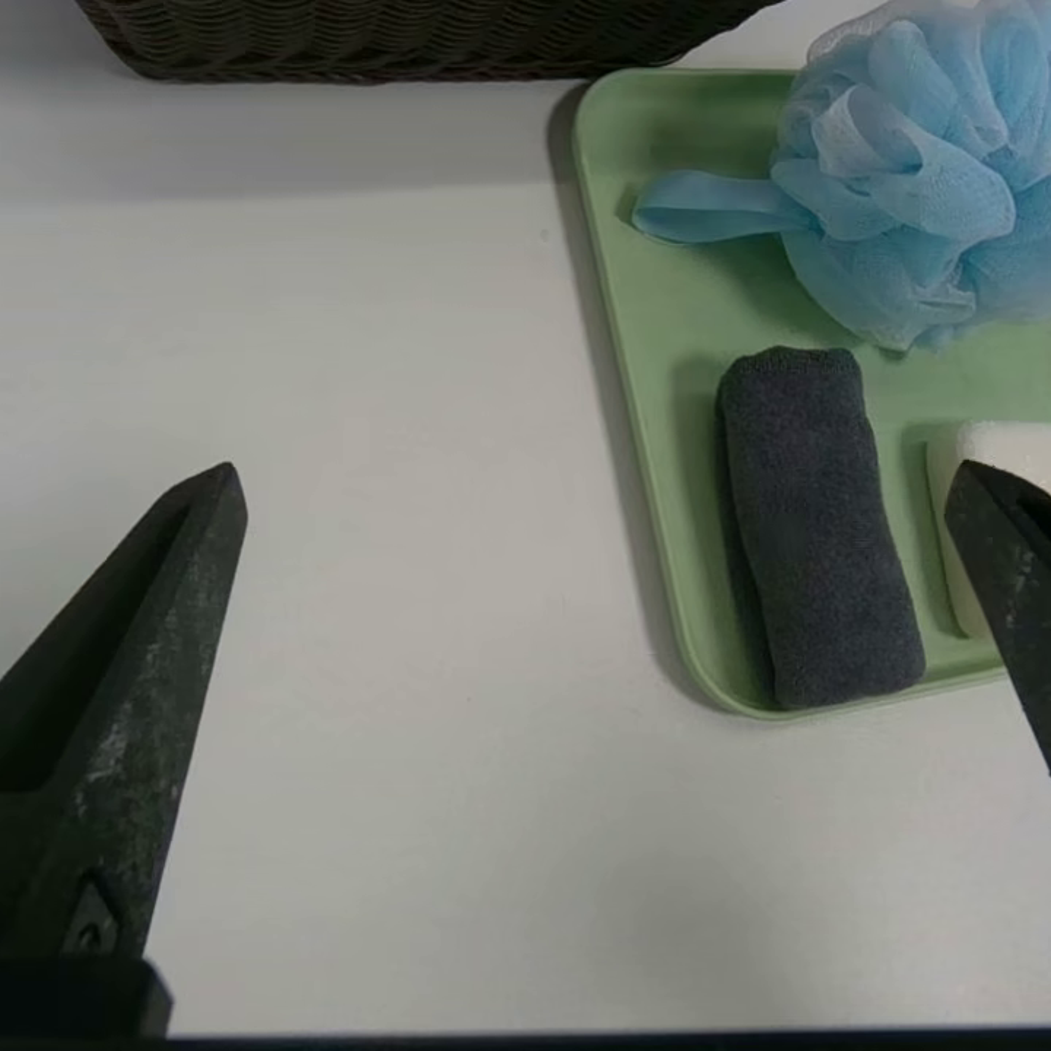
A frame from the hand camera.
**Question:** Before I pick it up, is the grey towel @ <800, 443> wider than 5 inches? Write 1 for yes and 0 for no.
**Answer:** 0

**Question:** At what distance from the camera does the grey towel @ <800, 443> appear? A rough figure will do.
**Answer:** approximately 13 inches

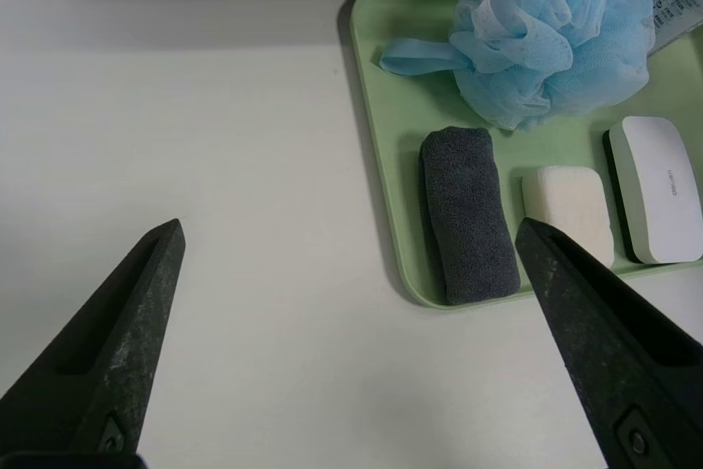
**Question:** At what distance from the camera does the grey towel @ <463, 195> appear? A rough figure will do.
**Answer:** approximately 12 inches

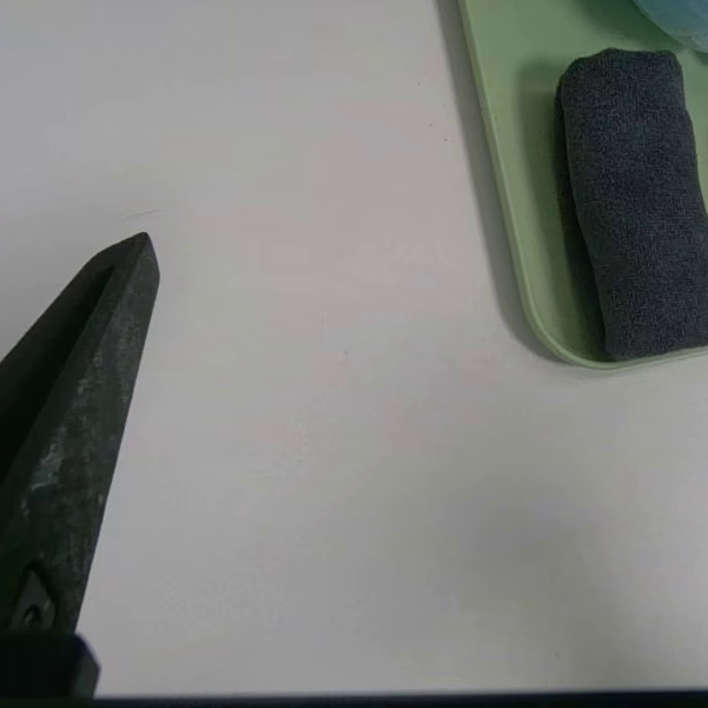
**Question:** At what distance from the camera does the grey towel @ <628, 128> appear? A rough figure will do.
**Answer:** approximately 12 inches

